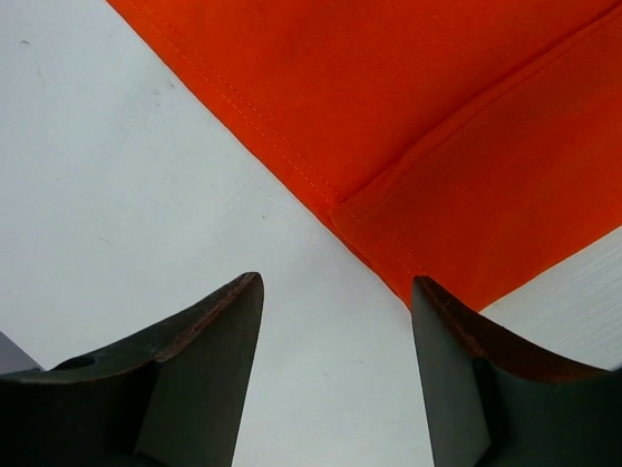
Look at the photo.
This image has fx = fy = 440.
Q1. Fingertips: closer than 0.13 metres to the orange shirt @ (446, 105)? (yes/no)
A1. Yes

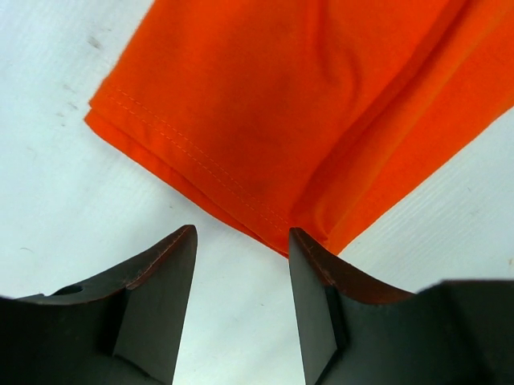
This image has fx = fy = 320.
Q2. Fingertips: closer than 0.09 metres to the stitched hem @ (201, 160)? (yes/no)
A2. Yes

